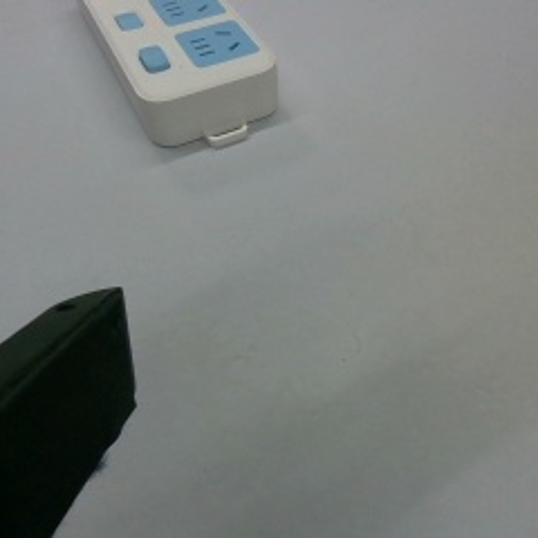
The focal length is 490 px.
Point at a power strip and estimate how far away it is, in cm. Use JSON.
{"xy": [191, 61], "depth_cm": 23.8}
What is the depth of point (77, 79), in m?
0.273
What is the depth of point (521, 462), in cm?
16.2
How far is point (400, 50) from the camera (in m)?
0.303
